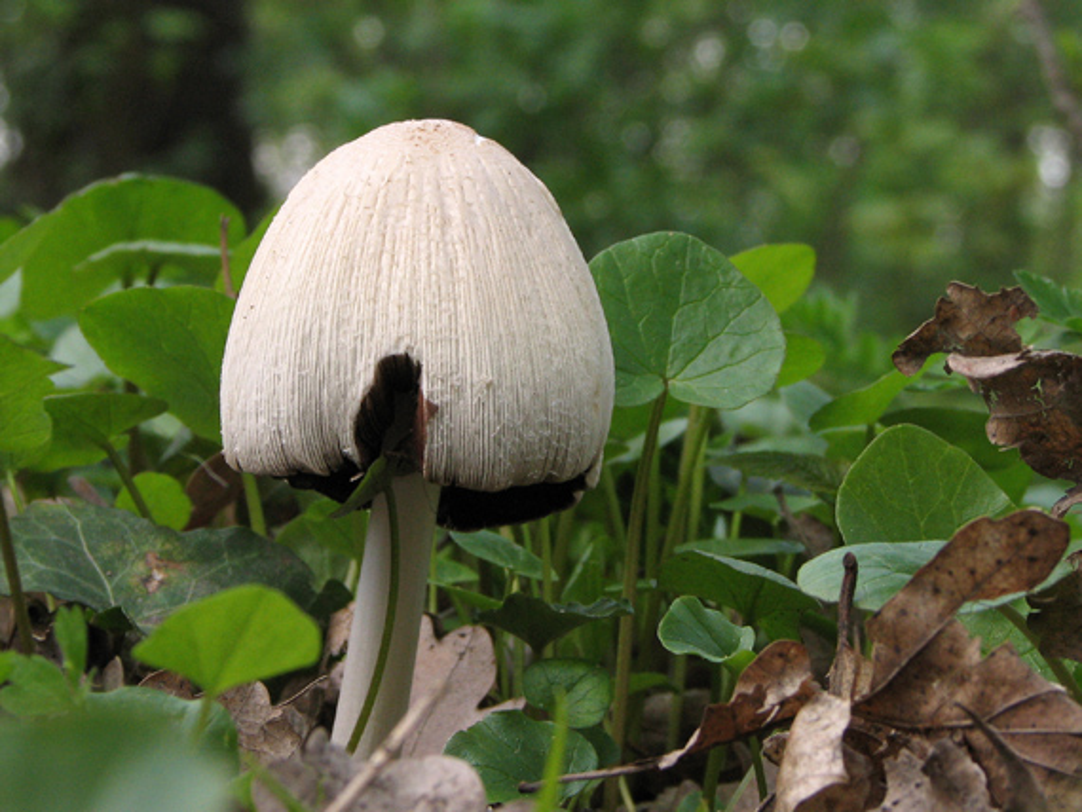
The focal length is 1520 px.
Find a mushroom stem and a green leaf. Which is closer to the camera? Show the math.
Mushroom stem: at (376, 611), depth: about 20.1 cm
Green leaf: at (686, 323), depth: about 22.4 cm
Compare the depths: 20.1 < 22.4
Closer: mushroom stem
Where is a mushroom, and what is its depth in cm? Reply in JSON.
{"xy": [416, 365], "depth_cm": 18.3}
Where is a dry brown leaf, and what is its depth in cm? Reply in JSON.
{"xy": [965, 581], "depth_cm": 17.7}
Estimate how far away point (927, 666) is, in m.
0.179
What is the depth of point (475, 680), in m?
0.218
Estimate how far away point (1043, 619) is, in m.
0.186
